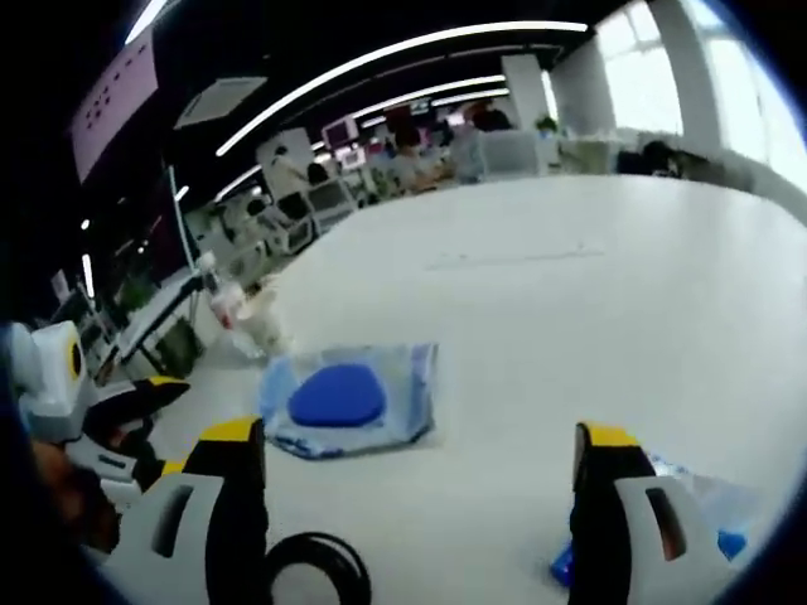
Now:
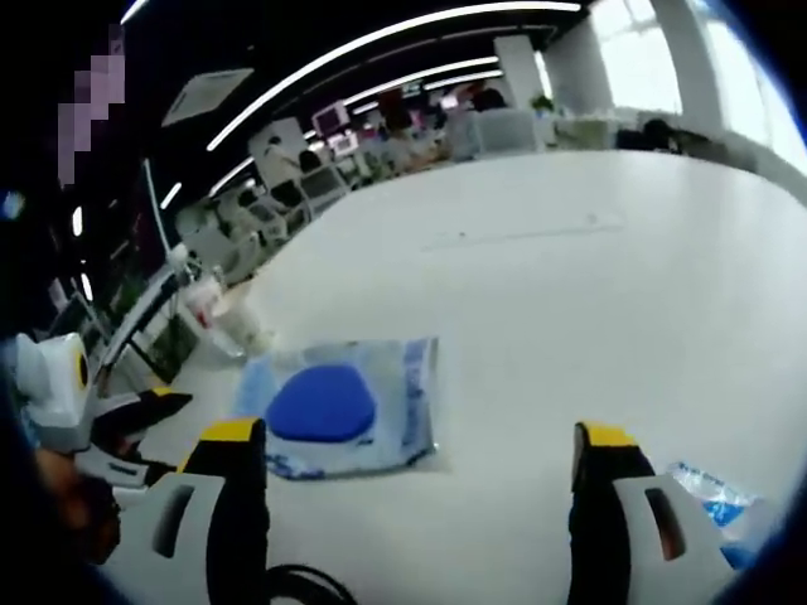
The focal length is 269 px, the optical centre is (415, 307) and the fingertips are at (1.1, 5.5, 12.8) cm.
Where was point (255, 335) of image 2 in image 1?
[276, 339]
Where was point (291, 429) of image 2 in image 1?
[311, 417]
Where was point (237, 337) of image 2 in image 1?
[259, 339]
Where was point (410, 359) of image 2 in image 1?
[415, 359]
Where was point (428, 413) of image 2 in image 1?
[430, 400]
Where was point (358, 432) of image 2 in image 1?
[371, 418]
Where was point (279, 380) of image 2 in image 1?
[299, 377]
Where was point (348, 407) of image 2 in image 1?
[362, 399]
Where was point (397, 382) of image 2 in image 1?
[405, 380]
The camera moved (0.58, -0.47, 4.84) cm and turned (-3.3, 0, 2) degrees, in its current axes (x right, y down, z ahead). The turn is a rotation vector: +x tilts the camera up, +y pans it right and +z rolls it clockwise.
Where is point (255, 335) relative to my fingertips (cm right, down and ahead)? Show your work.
Match in image 1: (276, 339)
Lens distortion: too large to triangulate
Depth by eye ≈ 27.4 cm
Right of the camera ≈ -18.9 cm
Down from the camera ≈ 3.3 cm
Offset = (right, down, depth) - fingertips = (-18.9, 3.3, 27.4) - (1.1, 5.5, 12.8) = (-20.0, -2.2, 14.6) cm
Between the fingers? no
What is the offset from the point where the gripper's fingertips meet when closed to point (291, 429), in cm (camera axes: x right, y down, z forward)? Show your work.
Match in image 1: (311, 417)
Lens distortion: too large to triangulate
Depth by eye ≈ 18.8 cm
Right of the camera ≈ -10.2 cm
Down from the camera ≈ 10.0 cm
Offset = (right, down, depth) - fingertips = (-10.2, 10.0, 18.8) - (1.1, 5.5, 12.8) = (-11.3, 4.5, 6.0) cm
Between the fingers? no
